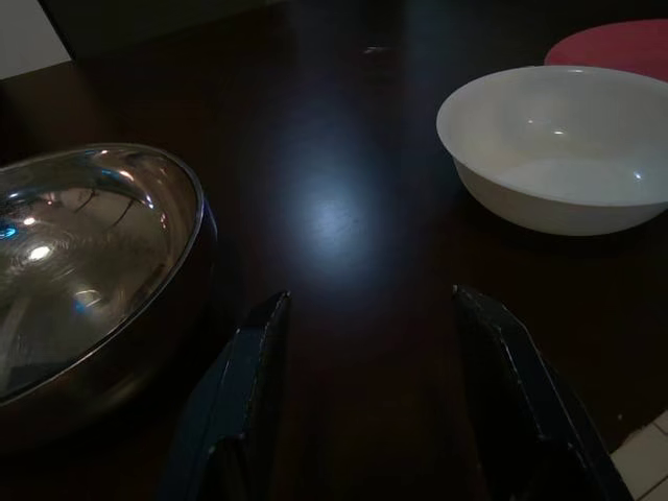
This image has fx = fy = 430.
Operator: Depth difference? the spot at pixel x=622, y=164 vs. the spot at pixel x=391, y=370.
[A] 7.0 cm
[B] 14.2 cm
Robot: A
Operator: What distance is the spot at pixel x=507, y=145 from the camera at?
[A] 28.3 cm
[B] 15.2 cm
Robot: A
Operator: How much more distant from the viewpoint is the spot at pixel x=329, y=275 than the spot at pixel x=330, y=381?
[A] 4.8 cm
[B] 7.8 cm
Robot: A
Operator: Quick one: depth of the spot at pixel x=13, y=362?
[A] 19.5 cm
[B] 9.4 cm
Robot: A
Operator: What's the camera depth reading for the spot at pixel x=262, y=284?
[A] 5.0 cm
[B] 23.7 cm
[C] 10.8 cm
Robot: B
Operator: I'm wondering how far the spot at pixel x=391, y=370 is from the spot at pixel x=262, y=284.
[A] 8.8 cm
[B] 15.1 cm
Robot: A
